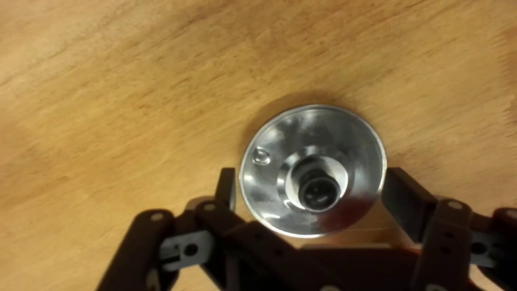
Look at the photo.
The black knob — depth? Reply in plain English.
Answer:
16.8 centimeters, roughly.
The metal lid — depth? Reply in plain English.
Answer:
16.8 centimeters, roughly.
Quick check: width of the metal lid? Reply in plain English.
Answer:
Best guess: 8.8 centimeters.
Edge to edge, how wide is the black knob? Reply in plain English.
Answer:
About 2.3 centimeters across.
Between the metal lid at (311, 175) and the black knob at (318, 192), how far is it? Reply in plain English.
Answer:
Close to 1.1 centimeters.
